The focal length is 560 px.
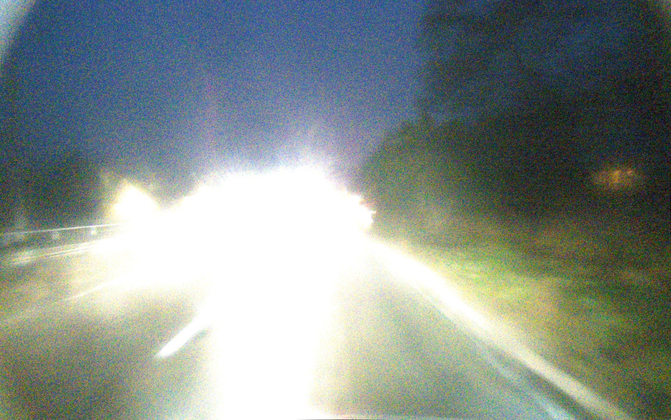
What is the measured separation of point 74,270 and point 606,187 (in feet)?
45.8

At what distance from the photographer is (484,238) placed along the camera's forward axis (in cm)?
2041

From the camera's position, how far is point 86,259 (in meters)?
15.5

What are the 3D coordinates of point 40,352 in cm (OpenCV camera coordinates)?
(-323, 149, 607)

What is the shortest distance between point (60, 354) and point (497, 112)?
2032 cm

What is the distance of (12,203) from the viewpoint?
1425 centimetres

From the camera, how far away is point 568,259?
13.0 m

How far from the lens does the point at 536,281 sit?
9.28m

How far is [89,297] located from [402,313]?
5607 mm

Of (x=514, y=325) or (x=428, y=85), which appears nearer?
(x=514, y=325)

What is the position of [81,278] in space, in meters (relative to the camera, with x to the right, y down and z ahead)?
(-5.77, 1.52, 12.53)

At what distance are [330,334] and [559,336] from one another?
8.36 ft

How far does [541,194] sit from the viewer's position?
19.8 m

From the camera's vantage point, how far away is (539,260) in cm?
1275

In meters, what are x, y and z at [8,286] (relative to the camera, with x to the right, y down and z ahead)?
(-6.62, 1.51, 11.23)

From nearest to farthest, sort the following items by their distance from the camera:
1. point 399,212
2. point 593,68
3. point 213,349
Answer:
point 213,349
point 593,68
point 399,212

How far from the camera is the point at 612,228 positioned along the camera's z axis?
14.1 m

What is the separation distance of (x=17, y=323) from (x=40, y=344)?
5.33 feet

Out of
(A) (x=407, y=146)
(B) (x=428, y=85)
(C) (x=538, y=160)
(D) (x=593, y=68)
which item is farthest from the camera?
(A) (x=407, y=146)

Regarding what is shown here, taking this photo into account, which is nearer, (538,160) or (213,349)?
(213,349)

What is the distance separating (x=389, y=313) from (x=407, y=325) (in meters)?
0.73

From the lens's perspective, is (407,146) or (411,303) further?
(407,146)

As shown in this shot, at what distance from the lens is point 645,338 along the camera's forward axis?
6289mm
